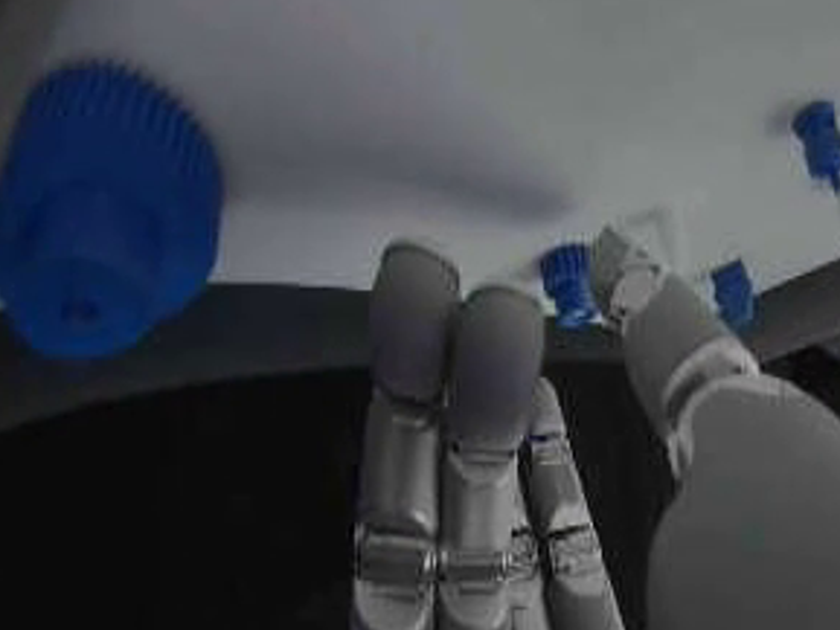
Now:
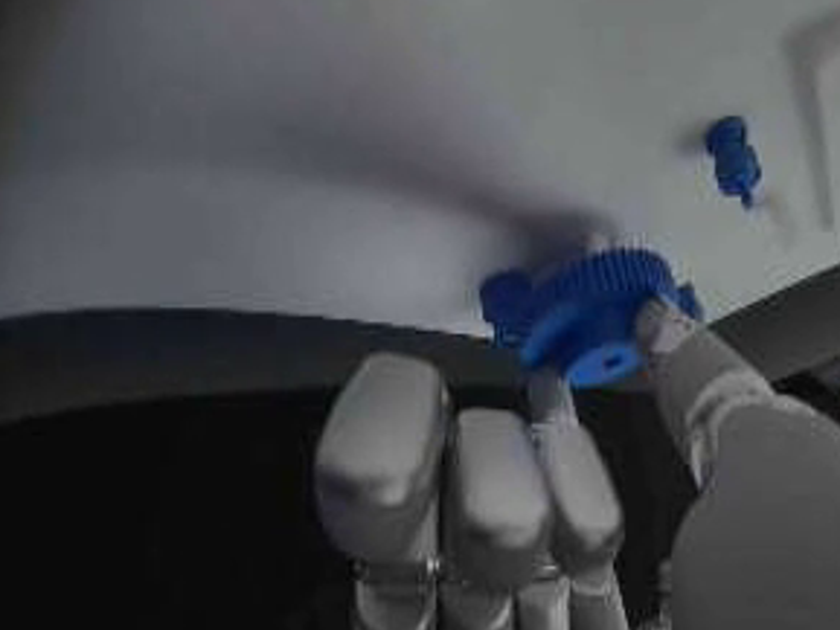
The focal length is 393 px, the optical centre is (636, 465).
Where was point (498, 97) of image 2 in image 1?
[611, 59]
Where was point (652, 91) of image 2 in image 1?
[760, 71]
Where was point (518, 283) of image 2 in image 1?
[581, 257]
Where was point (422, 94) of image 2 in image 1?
[532, 46]
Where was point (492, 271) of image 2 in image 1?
[555, 246]
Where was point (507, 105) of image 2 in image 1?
[617, 69]
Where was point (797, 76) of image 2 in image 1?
out of view
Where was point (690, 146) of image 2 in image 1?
[781, 127]
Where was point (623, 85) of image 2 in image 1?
[735, 62]
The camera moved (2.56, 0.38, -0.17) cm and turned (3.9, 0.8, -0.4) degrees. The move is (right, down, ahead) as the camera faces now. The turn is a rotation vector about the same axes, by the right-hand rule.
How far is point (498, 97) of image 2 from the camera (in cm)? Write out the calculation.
Match in image 1: (611, 59)
Lens distortion: too large to triangulate
Estimated depth ≈ 7.1 cm
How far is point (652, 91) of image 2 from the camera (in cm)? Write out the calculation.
Match in image 1: (760, 71)
Lens distortion: too large to triangulate
Estimated depth ≈ 8.2 cm
